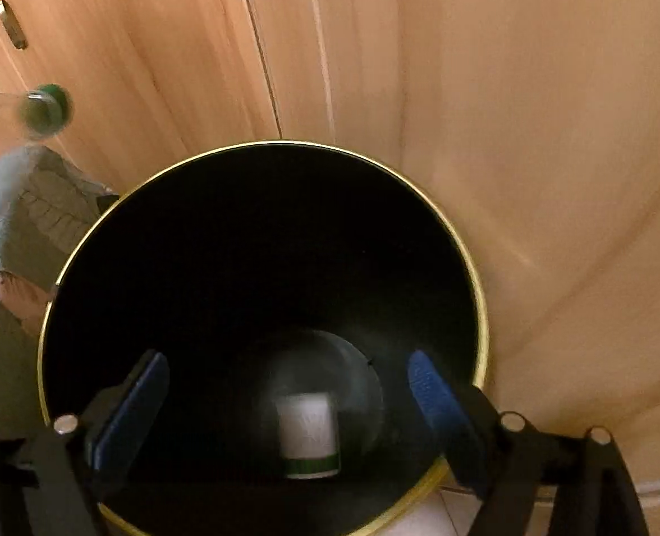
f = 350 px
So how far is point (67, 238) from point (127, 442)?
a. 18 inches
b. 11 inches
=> b.
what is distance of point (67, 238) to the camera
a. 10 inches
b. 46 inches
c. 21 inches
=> a.
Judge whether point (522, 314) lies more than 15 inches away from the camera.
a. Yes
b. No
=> b.
